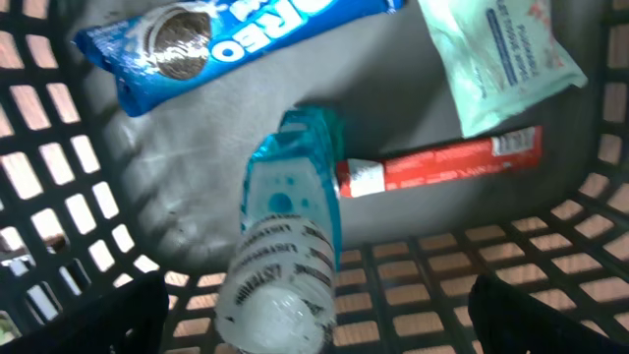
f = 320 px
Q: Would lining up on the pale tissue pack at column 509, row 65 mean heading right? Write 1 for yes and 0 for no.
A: 1
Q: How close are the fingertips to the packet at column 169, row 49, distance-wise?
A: 17.6 cm
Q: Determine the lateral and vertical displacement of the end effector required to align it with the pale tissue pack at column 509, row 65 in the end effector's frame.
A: right: 12.1 cm and up: 4.8 cm
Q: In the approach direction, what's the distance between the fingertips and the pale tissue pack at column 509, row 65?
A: 13.9 cm
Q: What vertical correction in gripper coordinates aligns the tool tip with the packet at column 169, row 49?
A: up: 5.7 cm
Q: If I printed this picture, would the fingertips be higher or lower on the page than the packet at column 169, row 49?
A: lower
